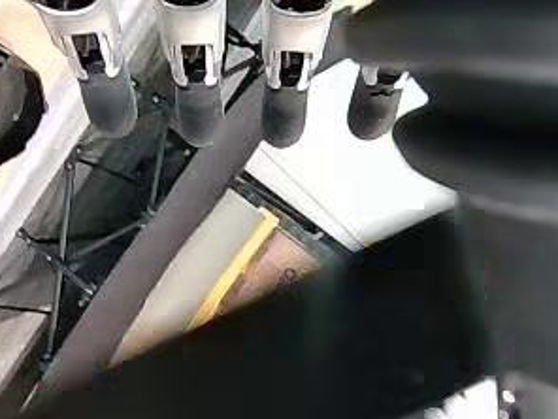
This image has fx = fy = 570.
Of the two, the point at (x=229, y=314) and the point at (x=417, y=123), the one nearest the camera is the point at (x=417, y=123).
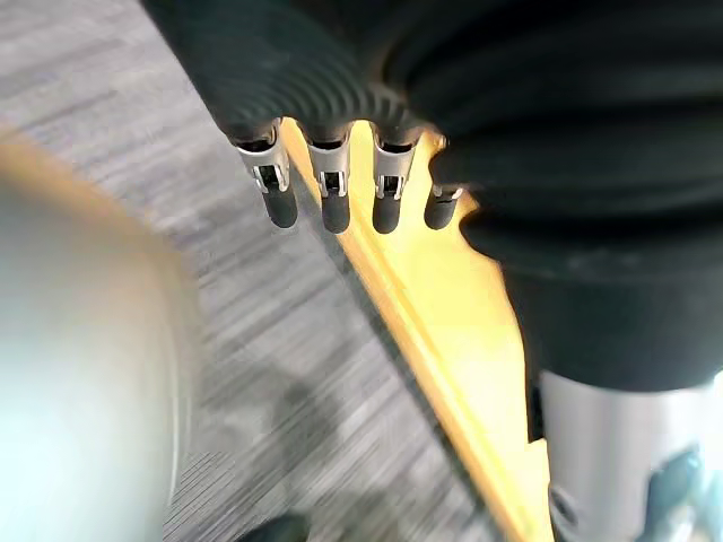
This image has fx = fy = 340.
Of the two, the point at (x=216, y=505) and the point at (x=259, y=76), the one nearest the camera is the point at (x=259, y=76).
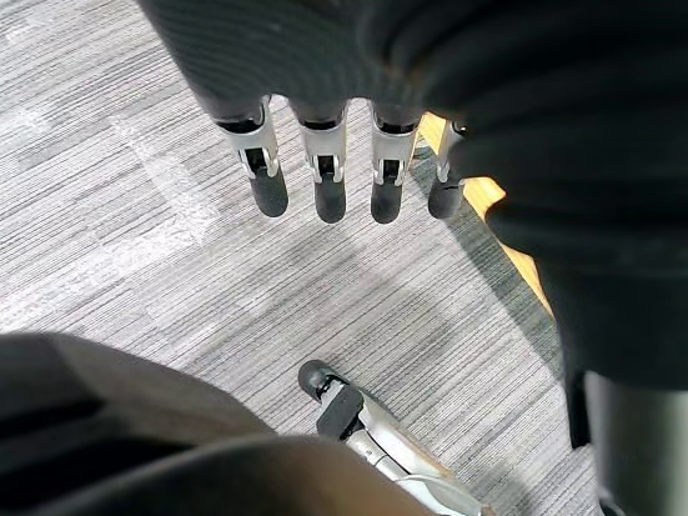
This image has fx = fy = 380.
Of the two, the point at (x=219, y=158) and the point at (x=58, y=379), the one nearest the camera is the point at (x=58, y=379).
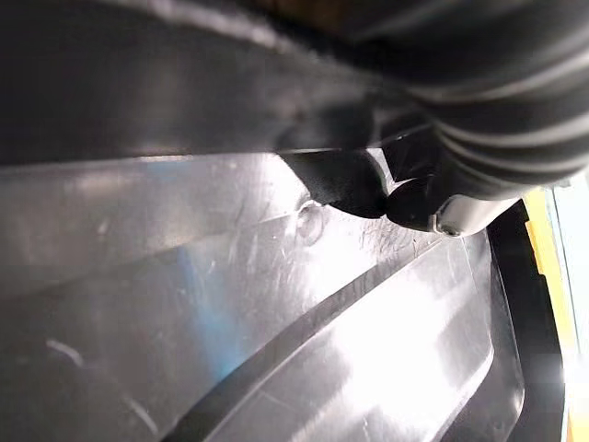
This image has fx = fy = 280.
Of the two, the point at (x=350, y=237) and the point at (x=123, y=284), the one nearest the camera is the point at (x=123, y=284).
